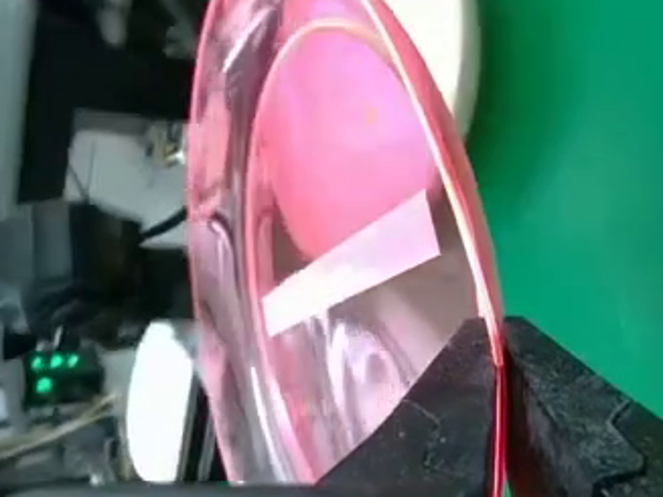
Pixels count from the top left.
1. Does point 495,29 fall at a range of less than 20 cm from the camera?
nope
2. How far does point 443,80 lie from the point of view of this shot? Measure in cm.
Estimated at 28.9 cm.
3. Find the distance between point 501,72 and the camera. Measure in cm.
Around 28.4 cm.
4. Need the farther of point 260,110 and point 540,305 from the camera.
I'd go with point 540,305.
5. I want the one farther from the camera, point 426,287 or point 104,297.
Point 104,297, I'd say.
